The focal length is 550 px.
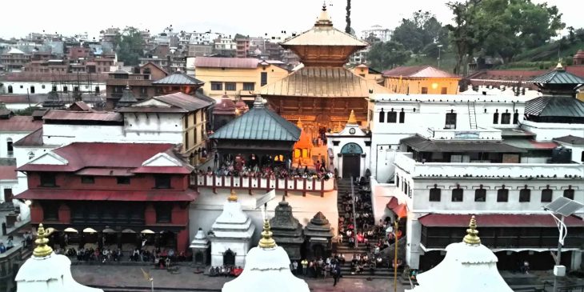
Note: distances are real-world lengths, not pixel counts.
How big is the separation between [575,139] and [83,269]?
2865 cm

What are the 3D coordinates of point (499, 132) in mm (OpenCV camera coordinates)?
(11890, -779, 31547)

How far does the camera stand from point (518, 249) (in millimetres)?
28016

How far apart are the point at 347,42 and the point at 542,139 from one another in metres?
15.1

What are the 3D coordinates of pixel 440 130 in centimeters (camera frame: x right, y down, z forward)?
(844, -86, 3134)

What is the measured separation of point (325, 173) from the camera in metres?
31.4

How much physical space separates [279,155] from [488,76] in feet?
153

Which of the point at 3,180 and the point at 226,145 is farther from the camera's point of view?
the point at 3,180

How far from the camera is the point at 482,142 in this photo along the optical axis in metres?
31.2

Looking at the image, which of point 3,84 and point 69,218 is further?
point 3,84

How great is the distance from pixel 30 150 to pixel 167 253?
12.8m

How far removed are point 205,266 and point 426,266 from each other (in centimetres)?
1165

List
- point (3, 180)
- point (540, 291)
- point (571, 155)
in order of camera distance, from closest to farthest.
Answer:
point (540, 291), point (571, 155), point (3, 180)

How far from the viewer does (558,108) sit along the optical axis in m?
35.2

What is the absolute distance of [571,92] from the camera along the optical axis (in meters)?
36.2

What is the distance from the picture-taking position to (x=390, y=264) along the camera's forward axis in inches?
1129

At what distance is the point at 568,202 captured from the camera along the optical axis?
2141cm

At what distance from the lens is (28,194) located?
29.0m

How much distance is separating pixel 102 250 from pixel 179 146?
23.9 ft

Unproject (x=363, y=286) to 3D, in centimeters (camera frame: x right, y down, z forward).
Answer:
(348, 681, 2680)

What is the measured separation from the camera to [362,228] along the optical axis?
3130 centimetres

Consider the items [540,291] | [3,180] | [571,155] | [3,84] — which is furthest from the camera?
[3,84]
